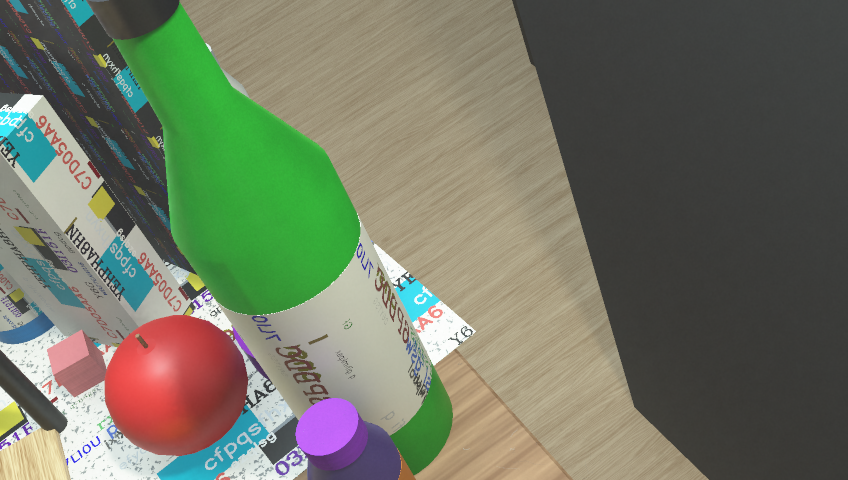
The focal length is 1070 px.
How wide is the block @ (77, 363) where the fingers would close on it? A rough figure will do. ~0.03 m
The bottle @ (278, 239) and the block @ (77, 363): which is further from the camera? The block
